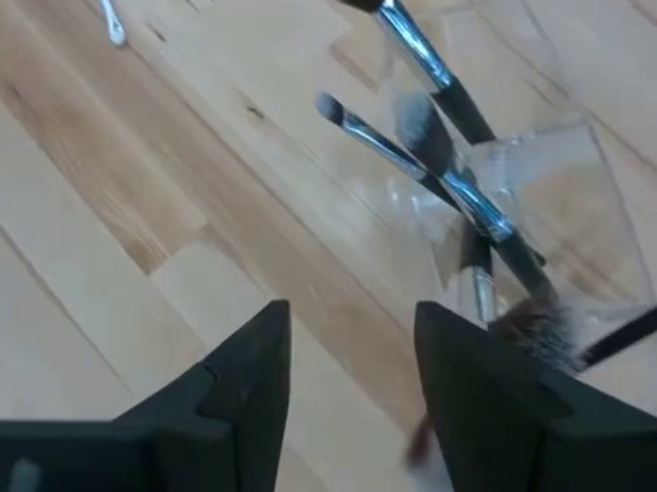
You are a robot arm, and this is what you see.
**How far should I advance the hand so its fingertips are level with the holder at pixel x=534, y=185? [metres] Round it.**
around 0.14 metres

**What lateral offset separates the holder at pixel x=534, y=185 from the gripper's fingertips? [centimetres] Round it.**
10 centimetres to the right

